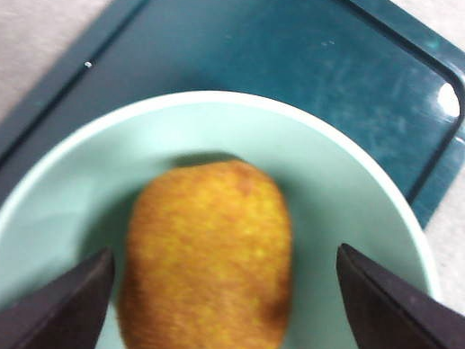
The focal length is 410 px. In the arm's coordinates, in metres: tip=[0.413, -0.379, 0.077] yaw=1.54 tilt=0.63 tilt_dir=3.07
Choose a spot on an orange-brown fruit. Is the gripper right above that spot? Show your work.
Orange-brown fruit: pixel (207, 268)
Where the gripper would land: (230, 257)
Gap right in the picture: about -0.007 m
Gap up in the picture: about -0.003 m
Picture right, in the arm's axes = (cos(yaw), sin(yaw)) = (cos(1.54), sin(1.54)) = (0.031, 1.000)
Picture up, in the arm's axes = (-sin(yaw), cos(yaw)) = (-1.000, 0.031)
Move = gap right * picture right + gap up * picture up = -0.007 * (0.031, 1.000) + (-0.003) * (-1.000, 0.031) = (0.003, -0.007) m
Goal = tip + move = (0.413, -0.379) + (0.003, -0.007) = (0.416, -0.386) m
Distance to move = sqrt(0.003^2 + (-0.007)^2) = 0.008 m
Lined up (within 0.02 m)? 0.008 < 0.02, so yes
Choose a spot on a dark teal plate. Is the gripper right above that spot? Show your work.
Dark teal plate: pixel (292, 43)
Where the gripper would land: (230, 257)
Gap right in the picture: about 0.029 m
Gap up in the picture: about 0.095 m
Picture right, in the arm's axes = (cos(yaw), sin(yaw)) = (cos(1.54), sin(1.54)) = (0.031, 1.000)
Picture up, in the arm's axes = (-sin(yaw), cos(yaw)) = (-1.000, 0.031)
Move = gap right * picture right + gap up * picture up = 0.029 * (0.031, 1.000) + 0.095 * (-1.000, 0.031) = (-0.094, 0.032) m
Goal = tip + move = (0.413, -0.379) + (-0.094, 0.032) = (0.319, -0.347) m
Distance to move = sqrt((-0.094)^2 + 0.032^2) = 0.099 m
Lined up (within 0.02 m)? 0.099 >= 0.02, so no
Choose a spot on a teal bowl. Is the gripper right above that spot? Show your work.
Teal bowl: pixel (355, 204)
Where the gripper would land: (230, 257)
Gap right in the picture: about 0.037 m
Gap up in the picture: about 0.015 m
Picture right, in the arm's axes = (cos(yaw), sin(yaw)) = (cos(1.54), sin(1.54)) = (0.031, 1.000)
Picture up, in the arm's axes = (-sin(yaw), cos(yaw)) = (-1.000, 0.031)
Move = gap right * picture right + gap up * picture up = 0.037 * (0.031, 1.000) + 0.015 * (-1.000, 0.031) = (-0.014, 0.037) m
Goal = tip + move = (0.413, -0.379) + (-0.014, 0.037) = (0.399, -0.342) m
Distance to move = sqrt((-0.014)^2 + 0.037^2) = 0.040 m
Lined up (within 0.02 m)? 0.040 >= 0.02, so no
